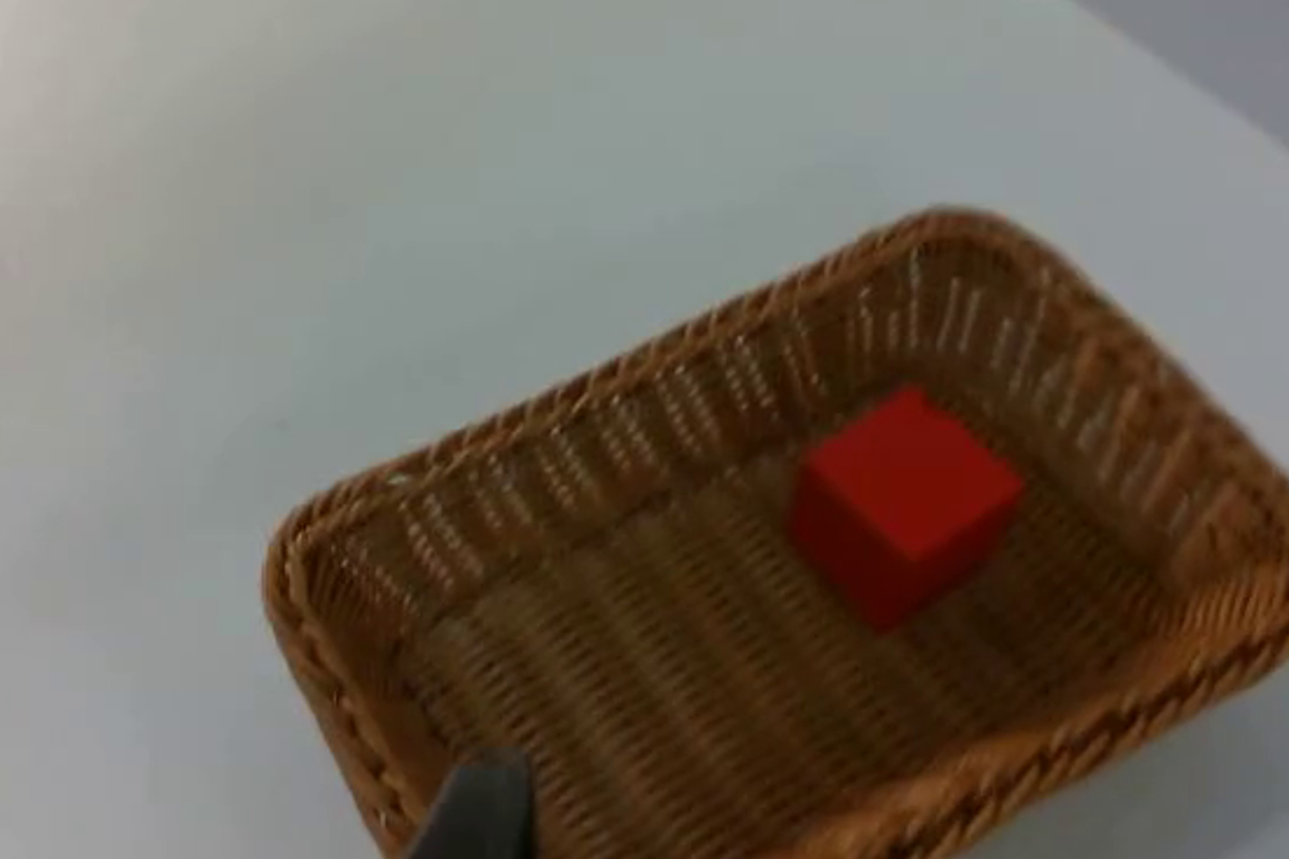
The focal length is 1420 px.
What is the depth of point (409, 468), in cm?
44.3
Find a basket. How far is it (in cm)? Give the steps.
Location: (788, 617)
Endpoints: (365, 822), (1228, 417)
Span in the image = √((1228 - 365)² + (822 - 417)²) = 953 px
Real span ≈ 28.9 cm
Depth = focal length · real span / span in the image = 1420 · 28.9 / 953 = 43.1 cm
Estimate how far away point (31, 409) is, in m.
0.536
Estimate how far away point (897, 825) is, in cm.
38.6
